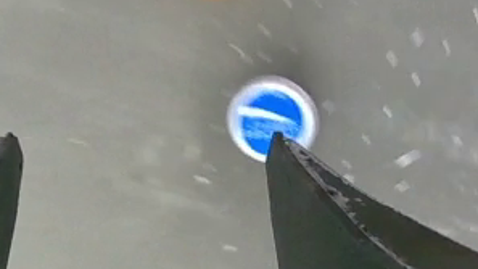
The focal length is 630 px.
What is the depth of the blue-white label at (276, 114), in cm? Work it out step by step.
Physical span ≈ 3.2 cm
Edges: (231, 129), (312, 103)
Apparent span = √((312 - 231)² + (129 - 103)²) = 85 px
Depth = focal length · physical span / apparent span = 630 · 3.2 / 85 = 23.7 cm
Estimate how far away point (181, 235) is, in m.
0.259
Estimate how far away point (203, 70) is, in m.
0.253
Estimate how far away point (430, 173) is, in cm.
23.1
